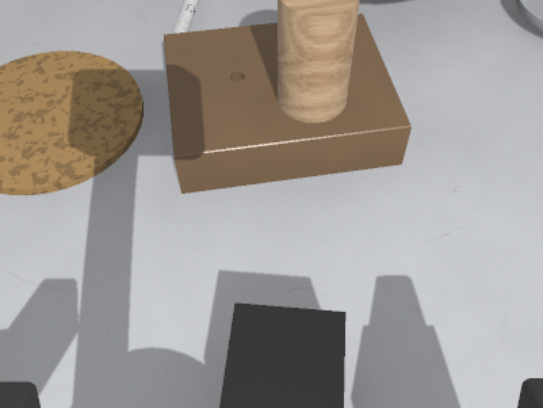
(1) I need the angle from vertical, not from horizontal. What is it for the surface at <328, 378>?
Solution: 90 degrees
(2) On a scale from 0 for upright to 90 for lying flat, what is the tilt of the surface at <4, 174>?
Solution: 90 degrees
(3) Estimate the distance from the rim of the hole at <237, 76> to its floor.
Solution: 3 mm
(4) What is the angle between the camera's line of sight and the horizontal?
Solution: 53 degrees
